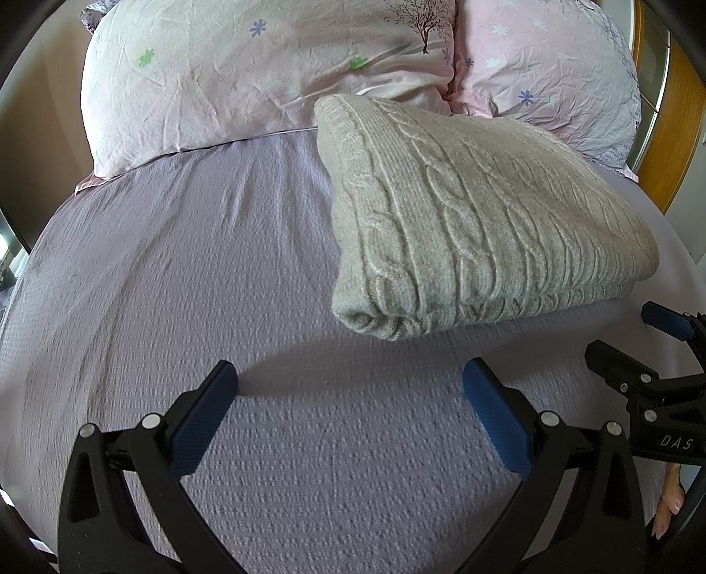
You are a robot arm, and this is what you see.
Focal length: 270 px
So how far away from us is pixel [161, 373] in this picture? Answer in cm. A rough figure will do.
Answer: 11cm
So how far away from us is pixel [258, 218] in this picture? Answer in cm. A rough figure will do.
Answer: 17cm
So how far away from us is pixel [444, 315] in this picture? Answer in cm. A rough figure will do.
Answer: 9cm
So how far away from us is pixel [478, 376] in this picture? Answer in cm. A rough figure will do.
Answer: 9cm
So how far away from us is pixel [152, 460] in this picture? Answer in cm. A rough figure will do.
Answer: 4cm
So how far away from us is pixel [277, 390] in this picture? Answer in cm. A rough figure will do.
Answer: 11cm
